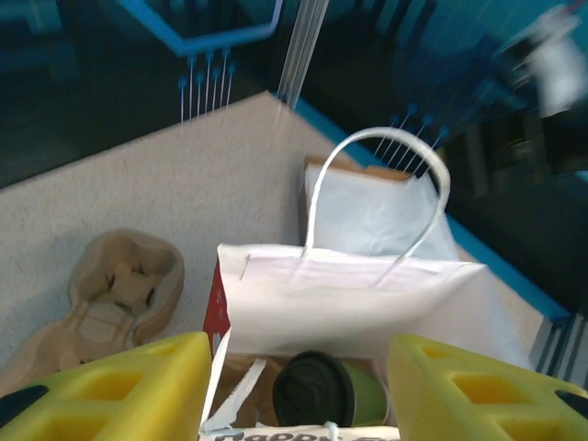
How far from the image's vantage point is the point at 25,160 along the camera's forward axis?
0.496 metres

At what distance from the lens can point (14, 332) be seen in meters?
0.399

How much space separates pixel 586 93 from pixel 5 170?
2.152 feet

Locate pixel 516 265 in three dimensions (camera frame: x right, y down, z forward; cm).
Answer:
(42.1, 8.7, 66.9)

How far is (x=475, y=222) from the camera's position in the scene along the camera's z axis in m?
0.687

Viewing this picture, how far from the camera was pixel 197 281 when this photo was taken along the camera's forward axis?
49.2 cm

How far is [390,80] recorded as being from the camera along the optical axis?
2.214ft

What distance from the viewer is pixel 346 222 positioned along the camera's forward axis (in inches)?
22.62

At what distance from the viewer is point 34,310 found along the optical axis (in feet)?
1.370

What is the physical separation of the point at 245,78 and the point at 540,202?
1.930 feet

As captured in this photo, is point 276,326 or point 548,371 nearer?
point 276,326

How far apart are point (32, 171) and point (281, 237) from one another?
0.378 m

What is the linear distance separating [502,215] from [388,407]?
432 mm

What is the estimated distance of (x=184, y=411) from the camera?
0.247 feet

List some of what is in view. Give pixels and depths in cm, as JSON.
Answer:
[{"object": "cardboard cup carrier", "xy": [110, 288], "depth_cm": 40.0}, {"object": "white gift bag", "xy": [349, 299], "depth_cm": 31.3}, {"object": "takeout coffee", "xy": [344, 390], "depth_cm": 32.0}]

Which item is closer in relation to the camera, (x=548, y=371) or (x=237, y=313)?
(x=237, y=313)

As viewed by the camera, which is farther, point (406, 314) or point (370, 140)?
point (370, 140)

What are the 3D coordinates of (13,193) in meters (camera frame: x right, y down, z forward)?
(-0.397, -0.038, 0.500)
